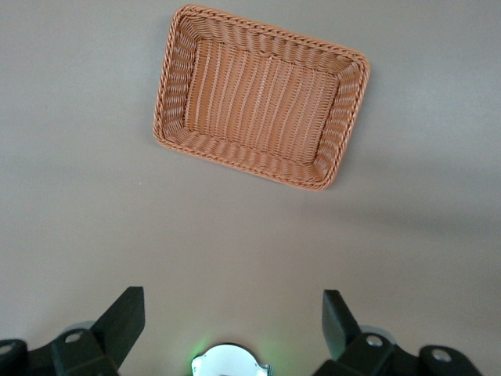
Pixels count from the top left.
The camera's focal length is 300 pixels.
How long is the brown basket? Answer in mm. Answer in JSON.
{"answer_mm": 343}
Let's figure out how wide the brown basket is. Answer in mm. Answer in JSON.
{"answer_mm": 243}
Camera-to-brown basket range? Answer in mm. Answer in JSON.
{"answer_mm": 579}
